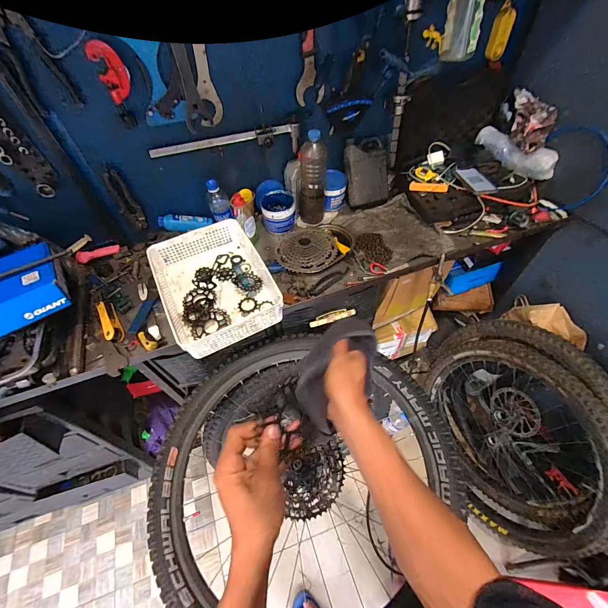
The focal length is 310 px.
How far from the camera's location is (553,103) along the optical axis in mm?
908

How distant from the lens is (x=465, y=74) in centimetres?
91.9

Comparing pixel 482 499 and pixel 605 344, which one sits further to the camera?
pixel 482 499

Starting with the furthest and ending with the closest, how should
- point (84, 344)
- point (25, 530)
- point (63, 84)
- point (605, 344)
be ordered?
1. point (25, 530)
2. point (605, 344)
3. point (84, 344)
4. point (63, 84)

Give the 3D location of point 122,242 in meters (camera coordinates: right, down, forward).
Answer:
(-0.544, -0.181, 0.926)

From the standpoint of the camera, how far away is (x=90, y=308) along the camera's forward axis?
0.810 metres

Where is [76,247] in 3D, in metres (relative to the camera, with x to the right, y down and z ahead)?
(-0.646, -0.159, 0.878)

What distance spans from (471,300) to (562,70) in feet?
2.457

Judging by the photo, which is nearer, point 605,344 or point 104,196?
point 104,196

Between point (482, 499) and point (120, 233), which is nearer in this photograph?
point (120, 233)

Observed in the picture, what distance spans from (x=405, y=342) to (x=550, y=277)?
53.1 centimetres

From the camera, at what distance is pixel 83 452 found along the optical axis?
1037 millimetres

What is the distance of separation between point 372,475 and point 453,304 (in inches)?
41.39

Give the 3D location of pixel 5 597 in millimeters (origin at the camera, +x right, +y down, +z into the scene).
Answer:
(-1097, 1080, 1091)

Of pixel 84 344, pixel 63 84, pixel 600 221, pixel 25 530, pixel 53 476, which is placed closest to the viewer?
pixel 63 84

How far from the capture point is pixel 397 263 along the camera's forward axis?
859 mm

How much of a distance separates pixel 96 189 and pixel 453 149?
3.436 feet

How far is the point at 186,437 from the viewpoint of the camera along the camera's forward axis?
29.17 inches

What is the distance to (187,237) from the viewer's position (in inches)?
31.64

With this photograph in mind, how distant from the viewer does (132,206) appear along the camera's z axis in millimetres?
858

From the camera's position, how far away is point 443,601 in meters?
0.300

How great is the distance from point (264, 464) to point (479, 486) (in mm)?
1210

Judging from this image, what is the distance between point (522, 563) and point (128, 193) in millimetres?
1758
